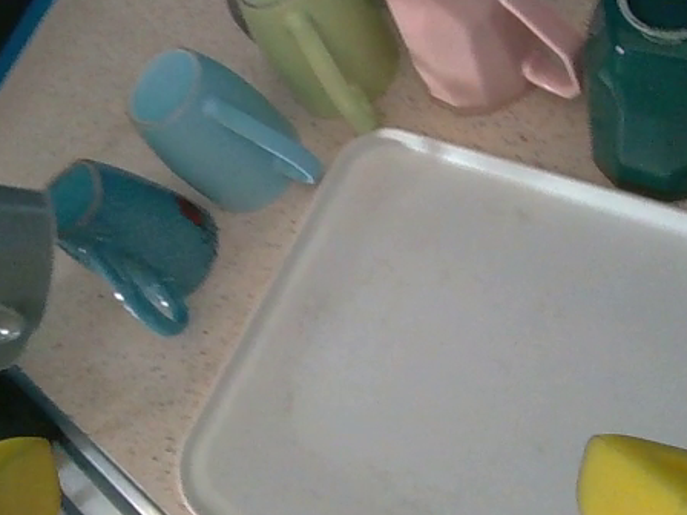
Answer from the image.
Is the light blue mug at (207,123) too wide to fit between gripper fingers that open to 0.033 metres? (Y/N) Y
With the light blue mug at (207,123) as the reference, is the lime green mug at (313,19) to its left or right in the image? Right
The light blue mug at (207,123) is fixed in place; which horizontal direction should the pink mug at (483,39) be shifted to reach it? Left
